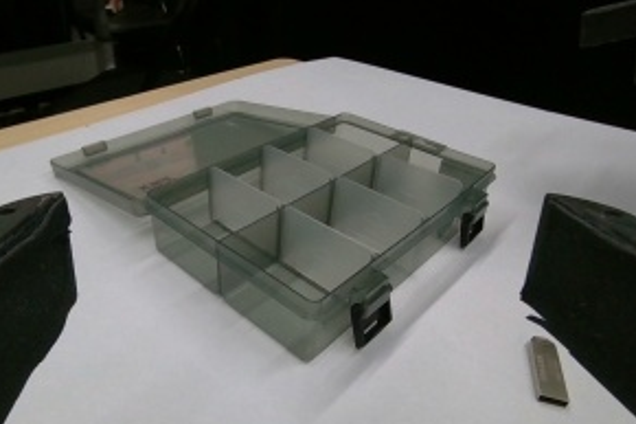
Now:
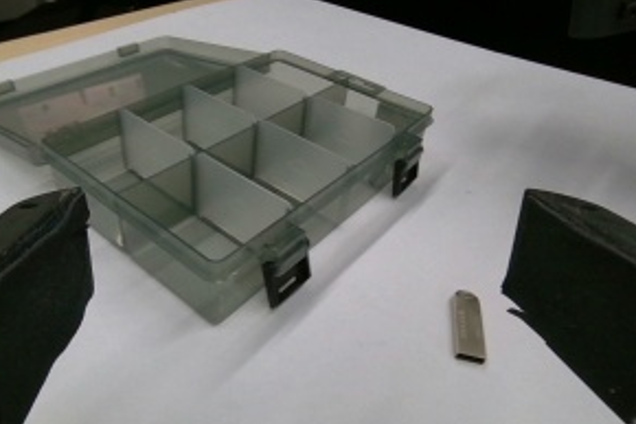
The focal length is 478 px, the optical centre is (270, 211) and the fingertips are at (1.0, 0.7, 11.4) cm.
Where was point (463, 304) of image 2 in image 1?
[540, 349]
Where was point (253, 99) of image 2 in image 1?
[324, 157]
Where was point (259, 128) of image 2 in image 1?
[336, 183]
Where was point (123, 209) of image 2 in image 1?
[222, 253]
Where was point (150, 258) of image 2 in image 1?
[243, 298]
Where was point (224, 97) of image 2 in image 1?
[298, 155]
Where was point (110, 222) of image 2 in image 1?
[208, 266]
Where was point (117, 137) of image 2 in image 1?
[205, 191]
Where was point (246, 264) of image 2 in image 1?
[337, 306]
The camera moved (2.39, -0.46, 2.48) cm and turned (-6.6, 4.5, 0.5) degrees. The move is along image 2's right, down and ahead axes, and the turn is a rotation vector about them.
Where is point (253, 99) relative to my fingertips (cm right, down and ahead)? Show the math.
Match in image 1: (324, 157)
Lens distortion: small
Without the rotation = (324, 157) rotated by (6.6, -4.5, -0.5) degrees = (286, 100)
Disparity in x = 286 - 253 = 33 px
Pixels from centre = 286 - 270 = 16 px
Depth = (focal length * move right - pixels from centre * move ahead) / disparity = (478 * 2.39 - 16 * 2.48) / 33 = (1142.42 - 39.68) / 33 = 1102.74 / 33 = 33.4 cm
Right of the camera = (x - centre x) * depth / focal length = (253 - 270) * 33.4 / 478 = -1.2 cm
Down from the camera = (y - centre y) * depth / focal length = (99 - 211) * 33.4 / 478 = -7.8 cm
Offset = (right, down, depth) - fingertips = (-1.2, -7.8, 33.4) - (1.0, 0.7, 11.4) = (-2.2, -8.5, 22.0) cm
Is that point where the fingertips would close? no
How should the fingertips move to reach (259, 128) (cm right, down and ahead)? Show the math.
Match in image 1: (336, 183)
Lens distortion: small
Without the rotation = (336, 183) rotated by (6.6, -4.5, -0.5) degrees = (298, 127)
Disparity in x = 298 - 259 = 39 px
Pixels from centre = 298 - 270 = 28 px
Depth = (focal length * move right - pixels from centre * move ahead) / disparity = (478 * 2.39 - 28 * 2.48) / 39 = (1142.42 - 69.44) / 39 = 1072.98 / 39 = 27.5 cm
Right of the camera = (x - centre x) * depth / focal length = (259 - 270) * 27.5 / 478 = -0.6 cm
Down from the camera = (y - centre y) * depth / focal length = (128 - 211) * 27.5 / 478 = -4.8 cm
Offset = (right, down, depth) - fingertips = (-0.6, -4.8, 27.5) - (1.0, 0.7, 11.4) = (-1.6, -5.5, 16.1) cm
Is that point where the fingertips would close? no
